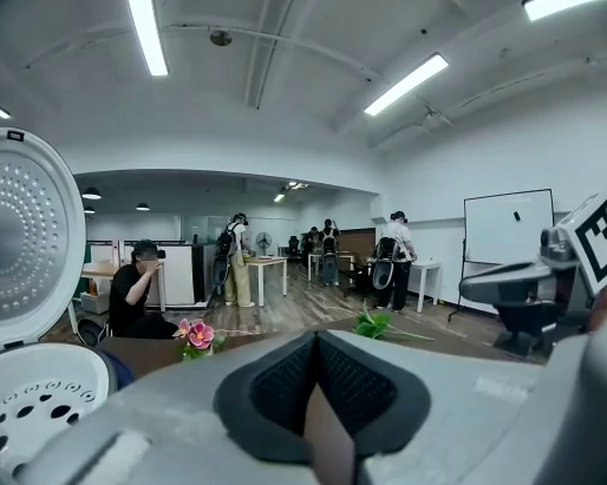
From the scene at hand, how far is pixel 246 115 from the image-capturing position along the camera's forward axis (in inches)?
99.35

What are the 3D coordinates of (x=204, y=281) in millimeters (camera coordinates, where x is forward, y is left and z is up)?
(2510, 1503, -592)

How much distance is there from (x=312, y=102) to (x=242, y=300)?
133.44 inches

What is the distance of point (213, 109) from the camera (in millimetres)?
2332

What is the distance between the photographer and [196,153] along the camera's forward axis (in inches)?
92.06

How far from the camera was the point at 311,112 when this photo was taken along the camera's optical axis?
2.765 m

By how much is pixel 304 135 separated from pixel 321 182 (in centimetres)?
91.7

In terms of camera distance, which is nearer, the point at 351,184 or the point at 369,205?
the point at 351,184

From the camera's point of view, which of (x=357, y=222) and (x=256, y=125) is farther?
(x=357, y=222)

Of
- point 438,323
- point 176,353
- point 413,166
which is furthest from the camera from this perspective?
point 413,166

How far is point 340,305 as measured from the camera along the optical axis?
109.39 inches

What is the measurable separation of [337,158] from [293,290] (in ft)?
8.981

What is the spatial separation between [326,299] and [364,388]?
10.395ft

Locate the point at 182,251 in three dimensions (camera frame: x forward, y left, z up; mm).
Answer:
(2288, 1726, -135)

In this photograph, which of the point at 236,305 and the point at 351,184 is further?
the point at 351,184

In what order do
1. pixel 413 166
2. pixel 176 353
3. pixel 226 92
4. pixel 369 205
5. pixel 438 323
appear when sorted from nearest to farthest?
pixel 176 353 < pixel 438 323 < pixel 226 92 < pixel 413 166 < pixel 369 205

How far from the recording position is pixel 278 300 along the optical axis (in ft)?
9.843

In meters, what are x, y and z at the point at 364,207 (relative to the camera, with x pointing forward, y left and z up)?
(4.194, -1.495, 0.876)

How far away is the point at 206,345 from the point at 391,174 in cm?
391.8

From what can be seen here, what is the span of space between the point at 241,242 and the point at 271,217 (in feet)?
9.444

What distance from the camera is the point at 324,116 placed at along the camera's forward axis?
2828 millimetres

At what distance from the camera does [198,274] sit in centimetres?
242.4

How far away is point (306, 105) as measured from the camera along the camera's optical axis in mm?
2580
